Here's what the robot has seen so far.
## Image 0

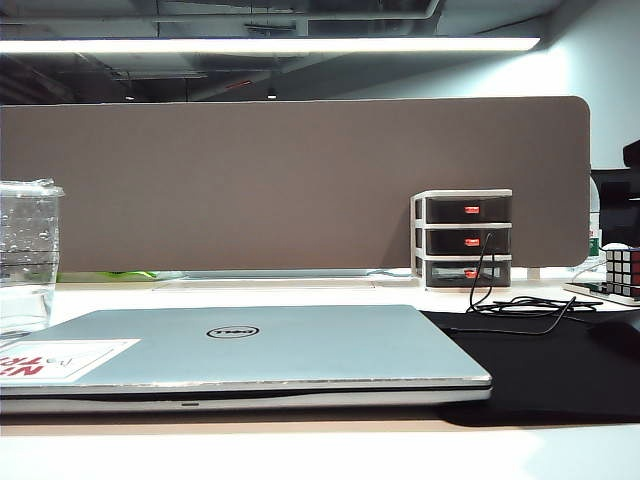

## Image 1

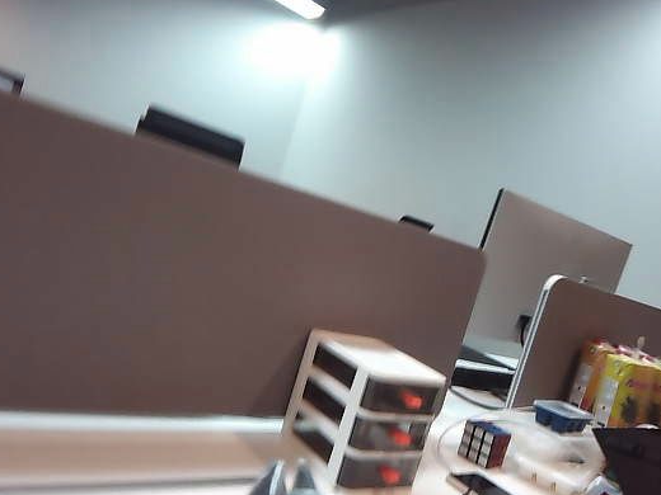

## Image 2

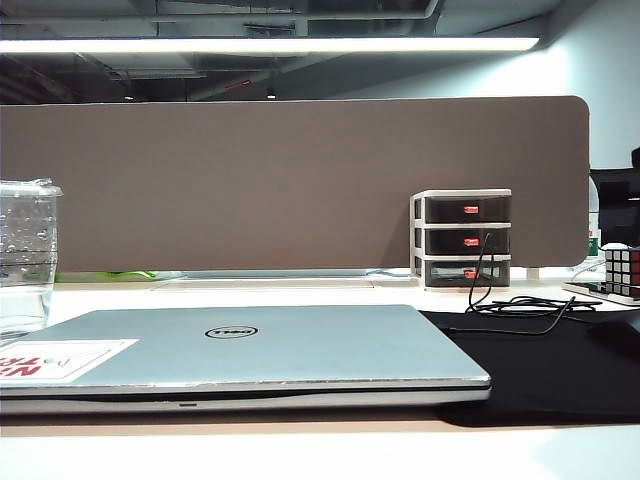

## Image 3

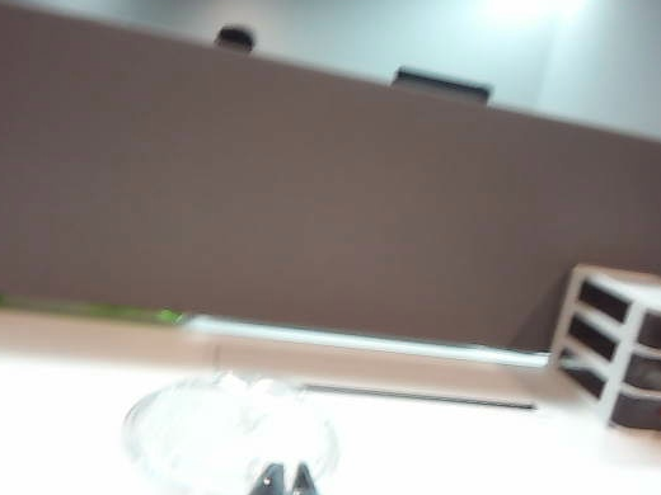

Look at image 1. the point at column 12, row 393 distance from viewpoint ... 64 cm
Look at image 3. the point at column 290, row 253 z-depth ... 71 cm
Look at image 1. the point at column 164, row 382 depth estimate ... 72 cm
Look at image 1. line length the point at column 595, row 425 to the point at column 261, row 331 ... 69 cm
